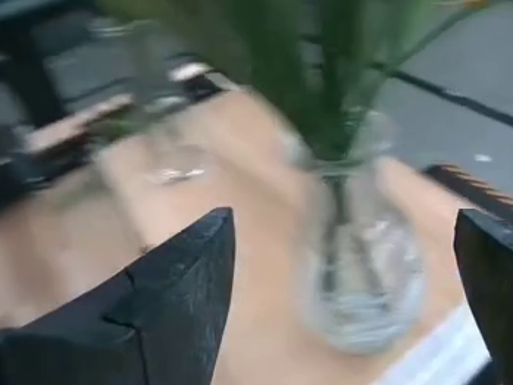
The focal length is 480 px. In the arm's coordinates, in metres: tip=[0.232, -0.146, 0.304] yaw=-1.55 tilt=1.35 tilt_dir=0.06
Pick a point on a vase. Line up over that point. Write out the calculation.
Vase: pixel (175, 156)
Where the gripper would land: below the picture
Offset right in the picture: about -0.159 m
Offset up in the picture: about 0.273 m
Picture right, in the arm's axes = (cos(yaw), sin(yaw)) = (cos(-1.55), sin(-1.55)) = (0.021, -1.000)
Picture up, in the arm's axes = (-sin(yaw), cos(yaw)) = (1.000, 0.021)
Move = offset right * picture right + offset up * picture up = -0.159 * (0.021, -1.000) + 0.273 * (1.000, 0.021) = (0.270, 0.165) m
Target = tip + move = (0.232, -0.146) + (0.270, 0.165) = (0.502, 0.019) m
Length of the move = sqrt(0.270^2 + 0.165^2) = 0.316 m
Lined up before moving (within 0.02 m)? 0.316 >= 0.02, so no
